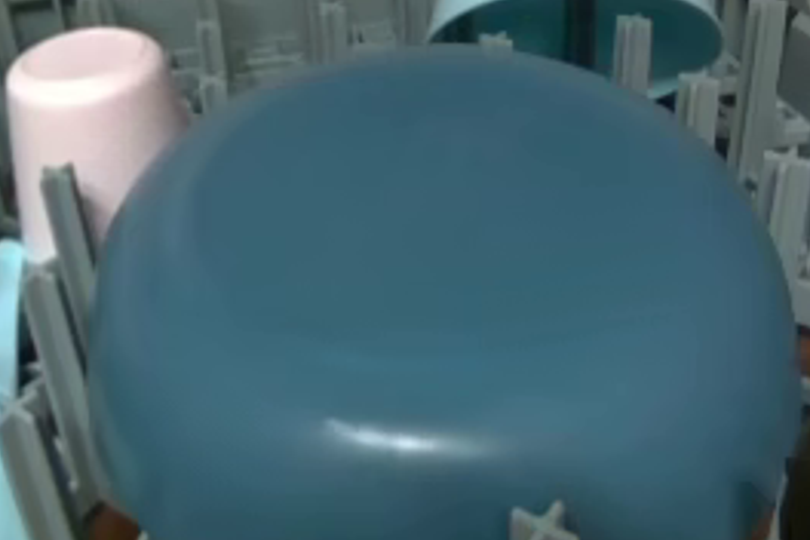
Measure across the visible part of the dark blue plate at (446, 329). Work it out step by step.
Actual size ≈ 17.2 cm
Opposite edges: (96, 417), (784, 289)
Size in the image = √((784 - 96)² + (417 - 289)²) = 700 px
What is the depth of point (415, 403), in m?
0.209
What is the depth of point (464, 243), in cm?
24.2
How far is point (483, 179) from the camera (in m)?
0.261
